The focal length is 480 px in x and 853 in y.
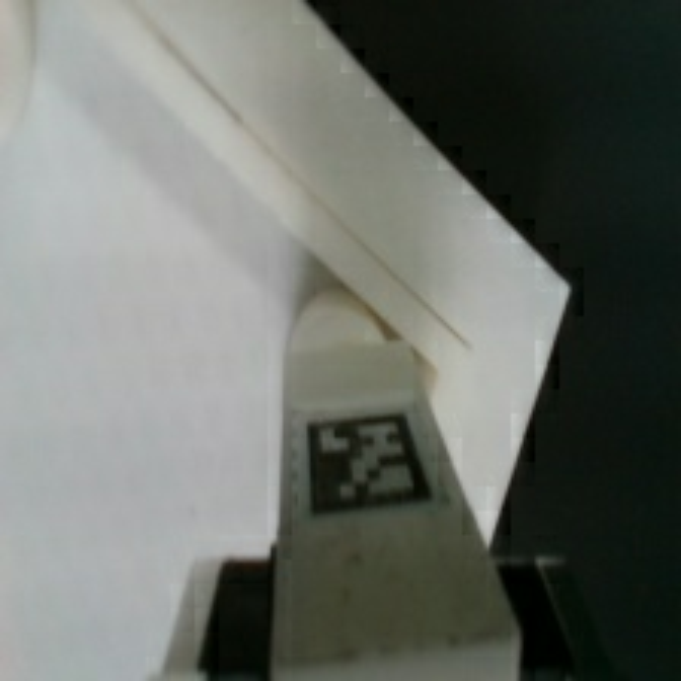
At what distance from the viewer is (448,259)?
0.123 metres

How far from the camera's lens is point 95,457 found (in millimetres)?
147

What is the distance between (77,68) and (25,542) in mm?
83

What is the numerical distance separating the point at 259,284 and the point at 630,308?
121mm

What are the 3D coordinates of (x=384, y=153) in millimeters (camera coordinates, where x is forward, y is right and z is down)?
(118, 10, -25)

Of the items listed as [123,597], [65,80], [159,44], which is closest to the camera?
[159,44]

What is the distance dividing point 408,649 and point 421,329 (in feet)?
0.230

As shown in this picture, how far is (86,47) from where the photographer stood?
133 mm

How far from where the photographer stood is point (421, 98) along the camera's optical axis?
0.474 feet

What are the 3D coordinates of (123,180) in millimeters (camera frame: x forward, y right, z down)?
(138, -64, -25)

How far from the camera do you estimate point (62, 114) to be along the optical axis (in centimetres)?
13.5

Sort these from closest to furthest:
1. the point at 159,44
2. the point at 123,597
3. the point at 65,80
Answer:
the point at 159,44
the point at 65,80
the point at 123,597

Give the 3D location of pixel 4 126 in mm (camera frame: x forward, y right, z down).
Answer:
(131, -93, -32)

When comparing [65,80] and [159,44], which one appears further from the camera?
[65,80]

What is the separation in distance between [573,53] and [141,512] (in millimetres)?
155

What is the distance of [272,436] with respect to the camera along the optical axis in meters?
0.151

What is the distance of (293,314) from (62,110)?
7.2 centimetres

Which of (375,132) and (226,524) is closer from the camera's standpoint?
(375,132)

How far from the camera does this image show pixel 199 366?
0.482 ft

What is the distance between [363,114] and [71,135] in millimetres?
83

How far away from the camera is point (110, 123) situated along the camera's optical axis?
0.136m

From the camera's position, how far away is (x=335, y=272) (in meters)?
0.121

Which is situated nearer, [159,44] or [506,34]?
[159,44]
